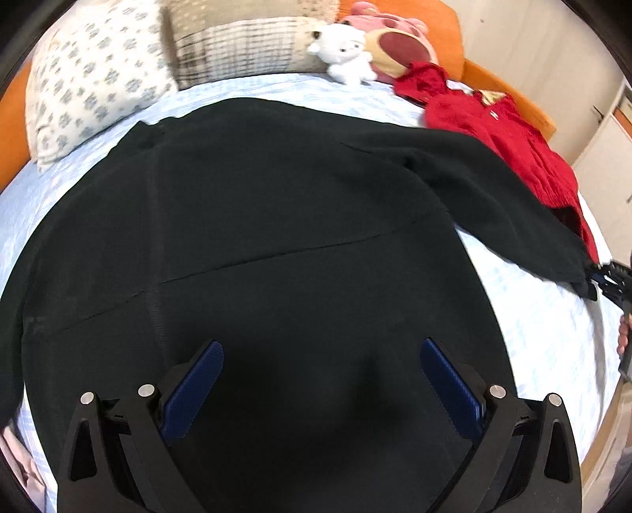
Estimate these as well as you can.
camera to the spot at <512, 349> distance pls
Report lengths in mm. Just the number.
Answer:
177
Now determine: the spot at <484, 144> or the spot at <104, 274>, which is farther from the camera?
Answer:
spot at <484, 144>
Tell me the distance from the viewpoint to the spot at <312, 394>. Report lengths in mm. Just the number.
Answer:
151
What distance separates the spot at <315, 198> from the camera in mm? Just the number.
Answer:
217
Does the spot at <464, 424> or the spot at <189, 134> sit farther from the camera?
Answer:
spot at <189, 134>
